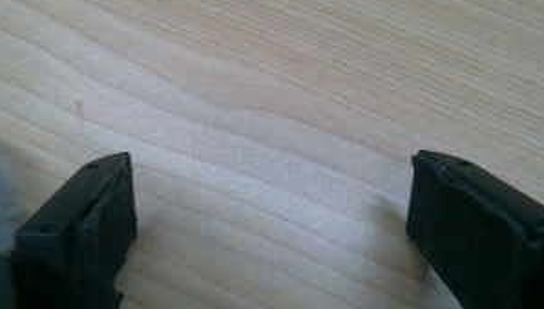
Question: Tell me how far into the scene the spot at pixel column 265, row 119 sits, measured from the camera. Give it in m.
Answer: 0.12 metres.

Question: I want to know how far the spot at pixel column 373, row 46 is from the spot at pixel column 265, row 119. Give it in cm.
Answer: 5 centimetres.

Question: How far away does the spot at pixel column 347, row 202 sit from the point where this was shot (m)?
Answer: 0.11 metres.

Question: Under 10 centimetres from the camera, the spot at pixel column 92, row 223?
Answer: Yes.

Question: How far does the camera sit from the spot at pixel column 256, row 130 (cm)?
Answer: 12 centimetres.

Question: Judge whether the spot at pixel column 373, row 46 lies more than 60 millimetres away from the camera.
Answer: Yes.

